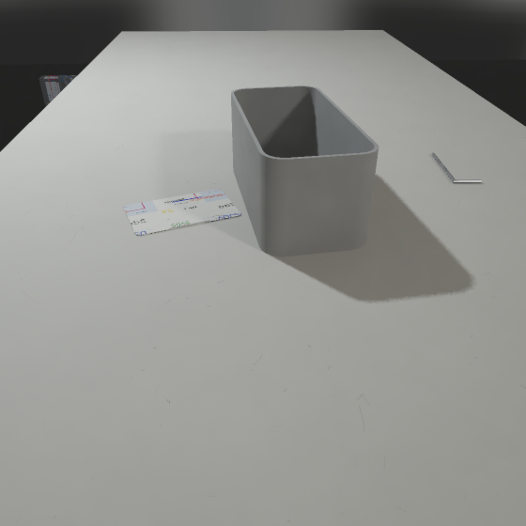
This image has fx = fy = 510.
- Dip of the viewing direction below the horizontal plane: 33°
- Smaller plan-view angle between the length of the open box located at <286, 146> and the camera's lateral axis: 79°
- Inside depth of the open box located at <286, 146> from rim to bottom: 7.0 cm
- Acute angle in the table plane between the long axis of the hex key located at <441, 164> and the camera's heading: 1°
